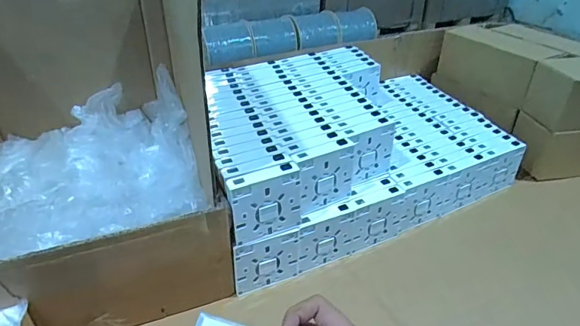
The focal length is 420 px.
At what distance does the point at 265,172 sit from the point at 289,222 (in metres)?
0.078

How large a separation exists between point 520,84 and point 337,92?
360mm

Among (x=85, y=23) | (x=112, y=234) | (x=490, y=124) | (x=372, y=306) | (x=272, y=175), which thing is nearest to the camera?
(x=112, y=234)

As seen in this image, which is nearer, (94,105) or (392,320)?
(392,320)

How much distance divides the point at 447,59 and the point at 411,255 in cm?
46.5

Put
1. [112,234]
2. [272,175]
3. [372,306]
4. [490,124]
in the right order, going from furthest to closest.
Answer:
[490,124], [372,306], [272,175], [112,234]

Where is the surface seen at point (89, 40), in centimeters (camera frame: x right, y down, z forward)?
(-28.5, -17.5, 59.8)

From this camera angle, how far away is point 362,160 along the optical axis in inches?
23.29

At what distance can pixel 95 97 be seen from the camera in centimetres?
62.3

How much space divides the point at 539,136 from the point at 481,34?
0.942 ft

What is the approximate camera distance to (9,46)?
1.815 feet

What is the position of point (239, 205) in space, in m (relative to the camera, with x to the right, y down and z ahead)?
(-0.057, 0.047, 0.473)

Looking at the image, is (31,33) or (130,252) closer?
(130,252)

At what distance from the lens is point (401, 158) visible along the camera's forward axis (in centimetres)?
66.8

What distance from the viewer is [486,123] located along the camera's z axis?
747 mm

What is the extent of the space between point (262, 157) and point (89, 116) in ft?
0.956

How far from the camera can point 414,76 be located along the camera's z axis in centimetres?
92.6

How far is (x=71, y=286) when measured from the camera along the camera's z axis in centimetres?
44.5

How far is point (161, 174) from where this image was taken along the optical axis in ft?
1.897

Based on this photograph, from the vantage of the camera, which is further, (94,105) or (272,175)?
(94,105)

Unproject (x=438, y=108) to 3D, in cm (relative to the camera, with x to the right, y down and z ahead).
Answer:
(28.6, -10.4, 79.9)

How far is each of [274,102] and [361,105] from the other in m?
0.130

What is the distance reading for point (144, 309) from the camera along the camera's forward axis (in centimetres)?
50.0
